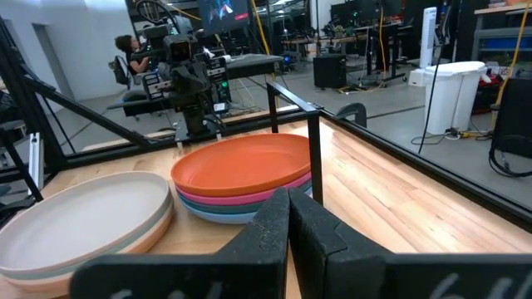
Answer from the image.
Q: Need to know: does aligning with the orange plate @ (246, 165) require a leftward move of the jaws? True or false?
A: true
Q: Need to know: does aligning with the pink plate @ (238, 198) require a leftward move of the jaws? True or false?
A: true
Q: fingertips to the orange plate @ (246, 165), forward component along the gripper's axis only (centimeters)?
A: Estimated 28.6 cm.
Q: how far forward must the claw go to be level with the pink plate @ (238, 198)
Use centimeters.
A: About 14.9 cm, forward only.
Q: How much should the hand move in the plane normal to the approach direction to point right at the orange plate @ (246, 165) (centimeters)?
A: It's 3.9 cm left and 11.3 cm down in the gripper's frame.
